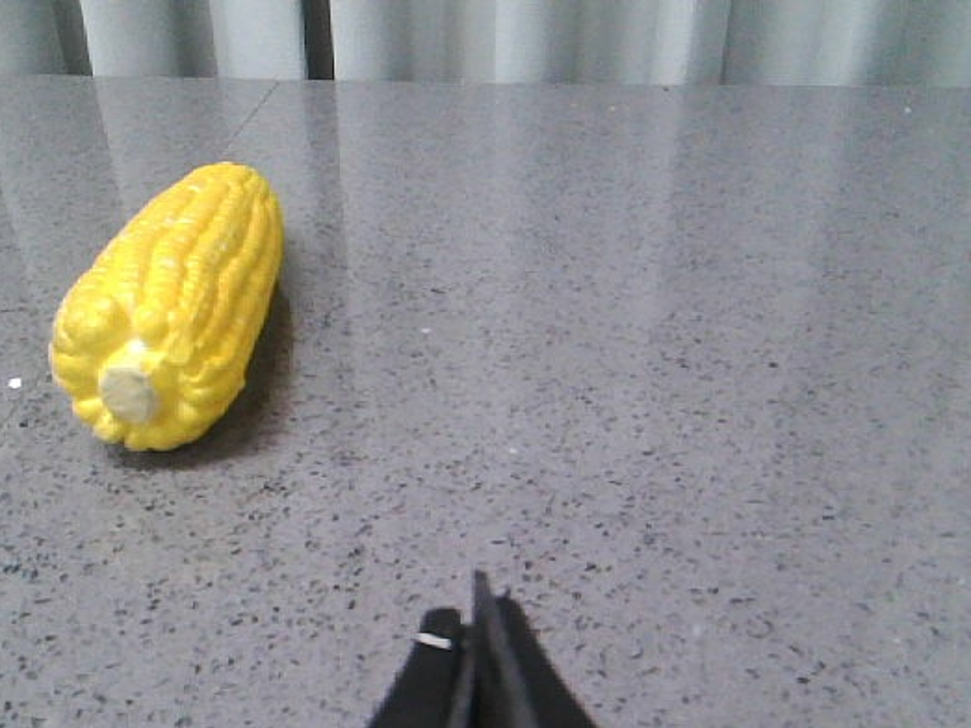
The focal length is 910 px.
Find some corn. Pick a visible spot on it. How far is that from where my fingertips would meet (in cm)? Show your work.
Where the fingertips would meet: pixel (483, 675), depth ~ 11.7 cm
Corn: pixel (171, 307), depth ~ 23.4 cm
Forward = object depth - fingertip depth = 23.4 - 11.7 = 11.7 cm
Right of the fingertips ~ -7.7 cm
Down from the fingertips ~ -6.2 cm
Straight-line distance = sqrt(forward**2 + right**2 + down**2) = sqrt(11.7**2 + (-7.7)**2 + (-6.2)**2) = 15.3 cm
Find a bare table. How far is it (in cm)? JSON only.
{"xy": [765, 372], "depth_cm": 29.9}
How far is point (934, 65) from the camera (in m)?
0.662
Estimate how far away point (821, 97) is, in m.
0.619
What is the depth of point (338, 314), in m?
0.331
